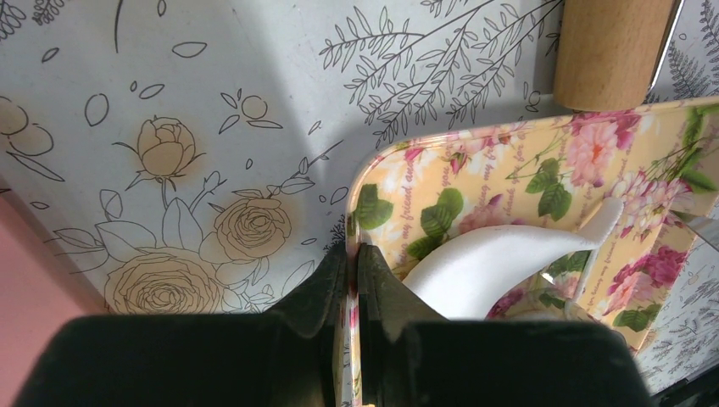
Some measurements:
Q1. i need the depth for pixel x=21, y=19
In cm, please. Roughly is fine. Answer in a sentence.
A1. From the lens, pixel x=21, y=19 is about 9 centimeters away.

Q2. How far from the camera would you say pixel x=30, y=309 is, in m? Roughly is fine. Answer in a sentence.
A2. Pixel x=30, y=309 has a depth from the camera of 0.11 meters.

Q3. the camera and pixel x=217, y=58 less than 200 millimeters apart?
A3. Yes

